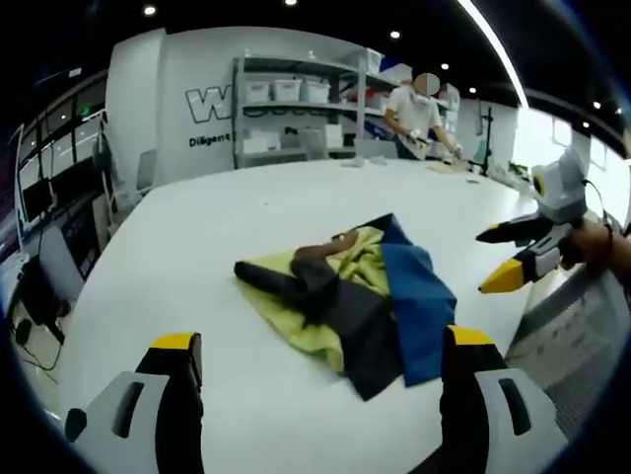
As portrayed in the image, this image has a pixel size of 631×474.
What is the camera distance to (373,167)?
1.100 meters

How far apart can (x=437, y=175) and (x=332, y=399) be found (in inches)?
49.57

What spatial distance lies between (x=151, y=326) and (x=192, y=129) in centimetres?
259.0

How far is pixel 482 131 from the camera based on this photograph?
1313 millimetres

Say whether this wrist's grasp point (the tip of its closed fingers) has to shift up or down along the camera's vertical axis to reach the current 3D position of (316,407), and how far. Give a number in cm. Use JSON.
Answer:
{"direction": "down", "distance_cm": 9.7}

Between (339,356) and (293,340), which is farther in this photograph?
(293,340)

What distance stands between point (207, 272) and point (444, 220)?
554 mm

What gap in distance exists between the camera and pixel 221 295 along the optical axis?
0.253m

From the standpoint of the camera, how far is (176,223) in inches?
17.57

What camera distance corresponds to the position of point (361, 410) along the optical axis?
13.3cm

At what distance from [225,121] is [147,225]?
2.283 meters

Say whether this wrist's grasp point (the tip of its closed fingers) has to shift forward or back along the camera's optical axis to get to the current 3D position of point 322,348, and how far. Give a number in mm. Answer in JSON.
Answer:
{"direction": "forward", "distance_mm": 46}

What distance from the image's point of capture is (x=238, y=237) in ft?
1.280

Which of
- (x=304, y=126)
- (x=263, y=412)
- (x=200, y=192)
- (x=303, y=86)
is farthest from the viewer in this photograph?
(x=304, y=126)

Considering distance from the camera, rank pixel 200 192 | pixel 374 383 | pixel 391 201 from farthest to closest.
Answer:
pixel 200 192 → pixel 391 201 → pixel 374 383

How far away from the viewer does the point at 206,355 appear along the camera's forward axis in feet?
0.565

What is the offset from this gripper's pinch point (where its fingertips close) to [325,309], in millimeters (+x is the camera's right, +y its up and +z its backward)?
(9, -27, -89)

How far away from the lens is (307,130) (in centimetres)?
153.1

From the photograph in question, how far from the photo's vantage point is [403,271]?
0.814 feet

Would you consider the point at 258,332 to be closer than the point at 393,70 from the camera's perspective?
Yes

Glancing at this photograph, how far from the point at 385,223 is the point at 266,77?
2.808 meters

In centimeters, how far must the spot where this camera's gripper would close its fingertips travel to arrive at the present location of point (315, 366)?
9.1

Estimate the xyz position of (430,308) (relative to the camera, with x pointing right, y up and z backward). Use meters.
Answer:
(0.128, -0.083, -0.208)

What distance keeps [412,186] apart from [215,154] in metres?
2.358

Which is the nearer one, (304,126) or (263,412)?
(263,412)

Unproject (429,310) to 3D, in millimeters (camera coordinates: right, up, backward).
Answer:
(126, -85, -206)

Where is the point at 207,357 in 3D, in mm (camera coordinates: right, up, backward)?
(-118, -128, -170)
